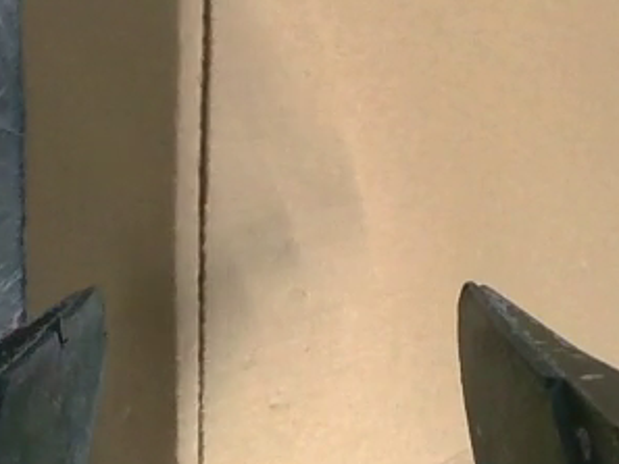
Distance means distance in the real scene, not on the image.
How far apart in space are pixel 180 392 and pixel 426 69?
0.299 feet

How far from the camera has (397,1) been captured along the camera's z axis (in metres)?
0.175

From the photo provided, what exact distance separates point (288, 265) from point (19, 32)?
0.080 m

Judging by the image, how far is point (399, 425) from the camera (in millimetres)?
207

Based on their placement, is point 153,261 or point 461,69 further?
point 461,69

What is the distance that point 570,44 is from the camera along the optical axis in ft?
0.775

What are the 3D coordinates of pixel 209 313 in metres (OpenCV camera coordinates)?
(-0.019, 0.015, 0.154)

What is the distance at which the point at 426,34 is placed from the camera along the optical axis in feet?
0.607

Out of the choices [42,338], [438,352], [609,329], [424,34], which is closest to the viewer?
[42,338]

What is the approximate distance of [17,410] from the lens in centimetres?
10.1

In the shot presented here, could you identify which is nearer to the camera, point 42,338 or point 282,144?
point 42,338

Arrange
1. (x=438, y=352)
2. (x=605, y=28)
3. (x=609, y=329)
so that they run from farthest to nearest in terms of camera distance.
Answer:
(x=609, y=329) → (x=605, y=28) → (x=438, y=352)

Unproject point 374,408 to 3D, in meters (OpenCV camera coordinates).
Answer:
(0.015, 0.042, 0.198)

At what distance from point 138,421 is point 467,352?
0.066m

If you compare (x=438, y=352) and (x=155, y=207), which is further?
(x=438, y=352)

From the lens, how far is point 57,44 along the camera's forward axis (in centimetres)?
16.7

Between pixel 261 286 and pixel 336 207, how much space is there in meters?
0.025

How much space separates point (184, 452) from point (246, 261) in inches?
1.50

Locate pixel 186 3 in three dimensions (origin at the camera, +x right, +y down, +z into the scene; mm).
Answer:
(-21, -39, 137)

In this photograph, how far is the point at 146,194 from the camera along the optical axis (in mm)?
151

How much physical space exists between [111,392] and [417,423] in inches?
3.33

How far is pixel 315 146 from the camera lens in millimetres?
165

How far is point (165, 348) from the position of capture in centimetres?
15.3
